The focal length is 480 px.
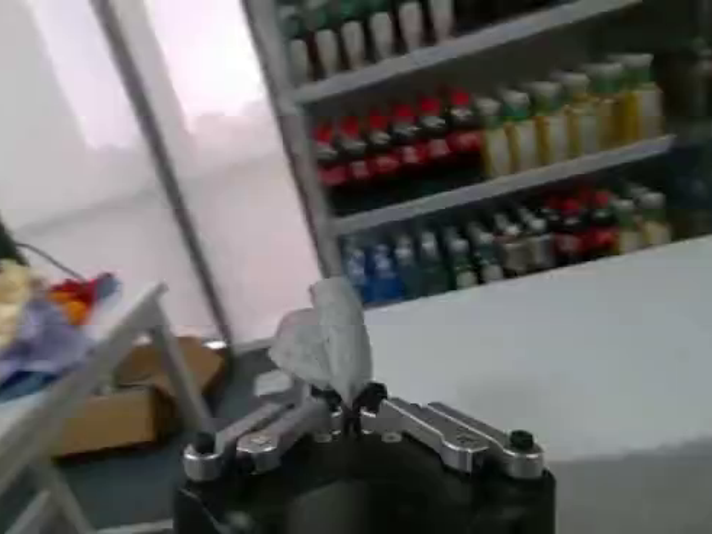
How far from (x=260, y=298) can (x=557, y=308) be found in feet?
5.675

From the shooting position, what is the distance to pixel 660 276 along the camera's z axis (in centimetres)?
51.1

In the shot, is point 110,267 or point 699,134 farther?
point 110,267

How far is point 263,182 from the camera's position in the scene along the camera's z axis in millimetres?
1929

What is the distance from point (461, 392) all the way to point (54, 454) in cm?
201.8

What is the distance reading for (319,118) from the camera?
1.562m

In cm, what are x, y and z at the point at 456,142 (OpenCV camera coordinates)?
(25.6, -32.0, 126.6)

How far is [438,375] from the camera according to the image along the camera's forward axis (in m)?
0.445

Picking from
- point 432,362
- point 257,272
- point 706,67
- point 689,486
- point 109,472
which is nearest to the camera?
point 689,486

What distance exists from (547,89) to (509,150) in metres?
0.170

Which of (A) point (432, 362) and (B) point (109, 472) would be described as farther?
(B) point (109, 472)

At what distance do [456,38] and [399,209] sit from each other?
0.439m

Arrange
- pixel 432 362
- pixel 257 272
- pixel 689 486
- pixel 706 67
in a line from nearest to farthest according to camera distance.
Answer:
pixel 689 486
pixel 432 362
pixel 706 67
pixel 257 272

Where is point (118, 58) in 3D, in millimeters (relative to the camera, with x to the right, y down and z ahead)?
(-900, -787, 1744)

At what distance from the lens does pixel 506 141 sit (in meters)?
1.263

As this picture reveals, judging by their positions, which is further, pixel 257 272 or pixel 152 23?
pixel 257 272

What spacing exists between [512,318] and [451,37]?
0.944 m

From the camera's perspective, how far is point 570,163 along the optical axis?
4.109 feet

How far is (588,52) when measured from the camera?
4.970ft

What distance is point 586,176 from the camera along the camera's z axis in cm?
144.0

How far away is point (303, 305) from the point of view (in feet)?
6.955

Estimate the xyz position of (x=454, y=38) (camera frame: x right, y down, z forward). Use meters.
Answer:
(0.241, -0.564, 1.208)

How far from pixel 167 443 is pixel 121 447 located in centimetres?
21.6
